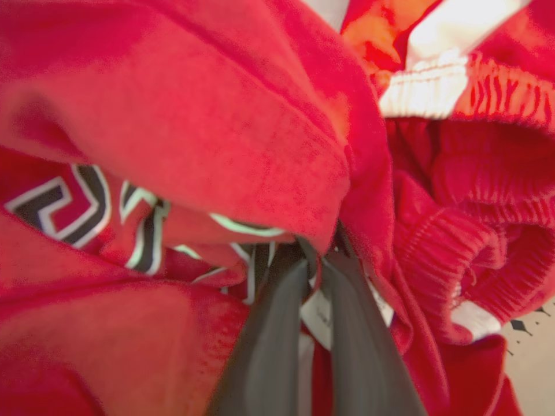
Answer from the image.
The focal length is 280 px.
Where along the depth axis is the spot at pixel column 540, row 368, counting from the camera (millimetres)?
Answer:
106mm
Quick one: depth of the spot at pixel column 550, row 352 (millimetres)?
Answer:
107mm
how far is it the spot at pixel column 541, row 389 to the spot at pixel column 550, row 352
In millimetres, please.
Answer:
17mm
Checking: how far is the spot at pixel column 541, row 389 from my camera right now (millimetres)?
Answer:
102mm
